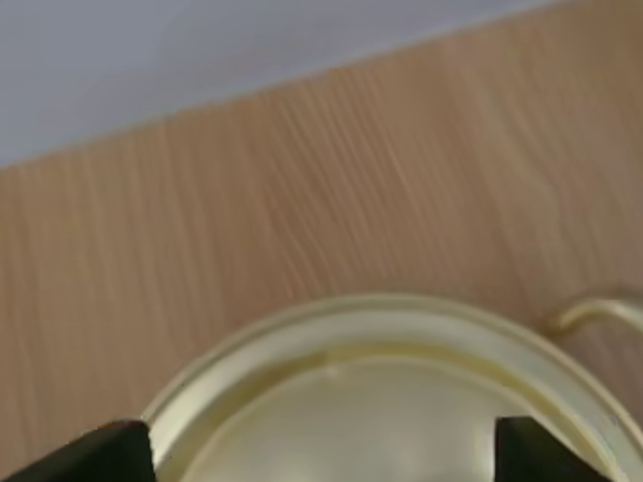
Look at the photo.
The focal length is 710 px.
greater camera distance (the point at column 380, row 40, the point at column 56, row 2): the point at column 380, row 40
the point at column 530, row 342 range from camera: 19.6 centimeters
the point at column 224, row 457 z distance from camera: 19.9 centimeters
Distance (the point at column 111, row 62, the point at column 530, row 342): 18.9 centimeters
